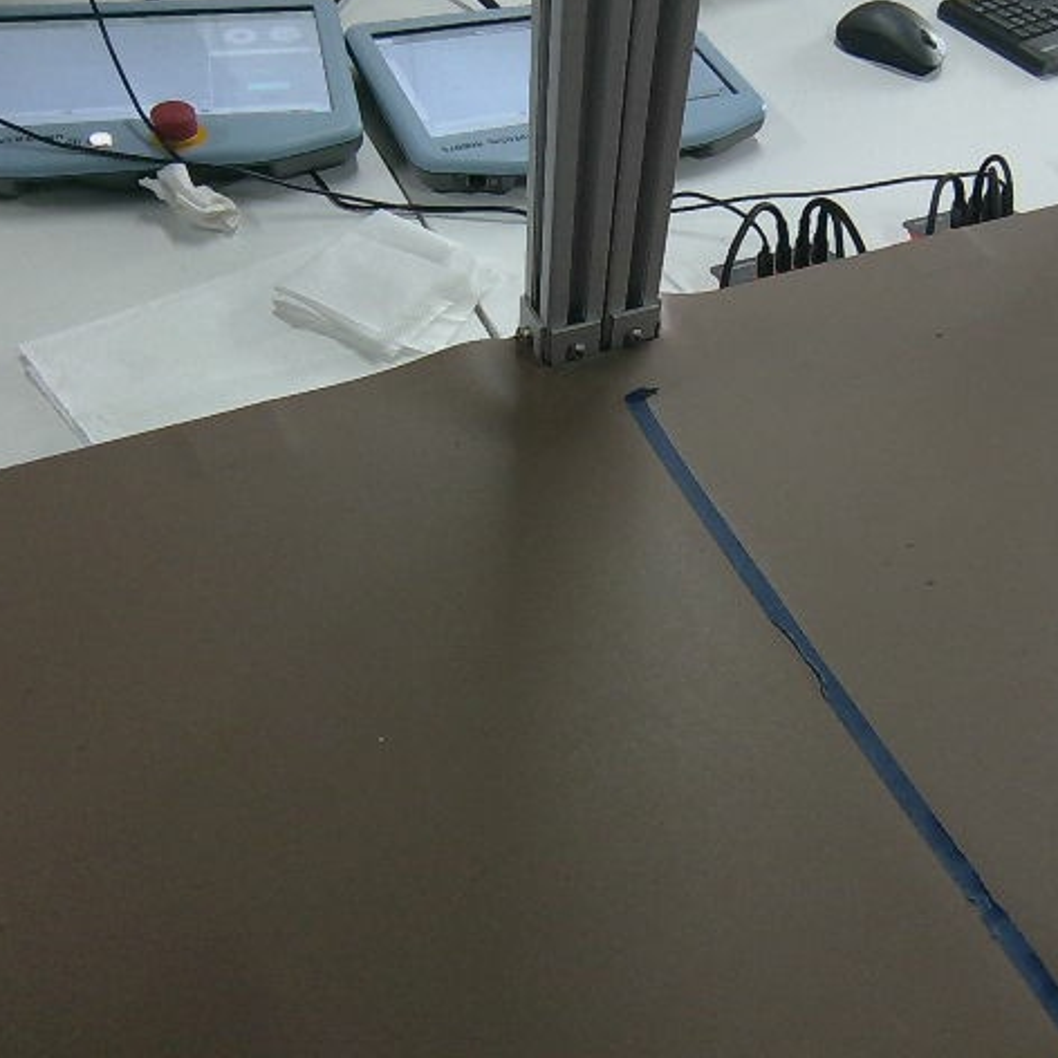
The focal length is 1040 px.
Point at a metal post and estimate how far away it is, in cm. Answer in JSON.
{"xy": [613, 160], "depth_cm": 44.6}
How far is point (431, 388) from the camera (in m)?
0.508
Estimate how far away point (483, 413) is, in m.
0.502
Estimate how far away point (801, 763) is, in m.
0.407
